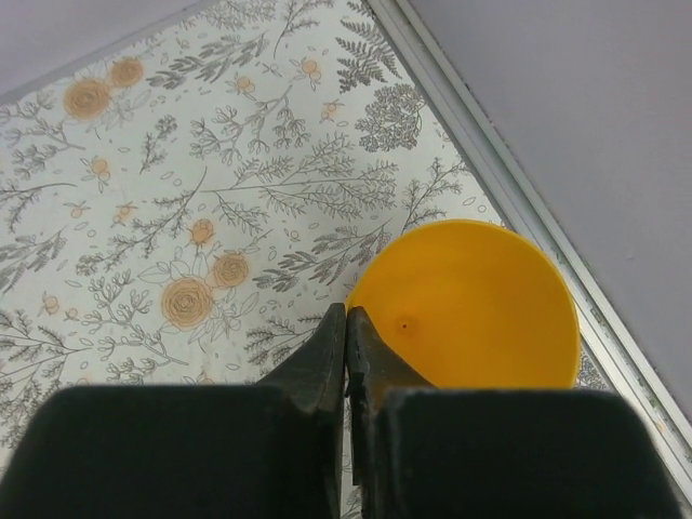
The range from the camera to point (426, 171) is 0.34 metres.
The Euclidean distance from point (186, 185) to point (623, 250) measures 0.34 metres.
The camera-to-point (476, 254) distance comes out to 0.16 metres.
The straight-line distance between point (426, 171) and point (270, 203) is 0.13 metres.
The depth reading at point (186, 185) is 0.34 metres.
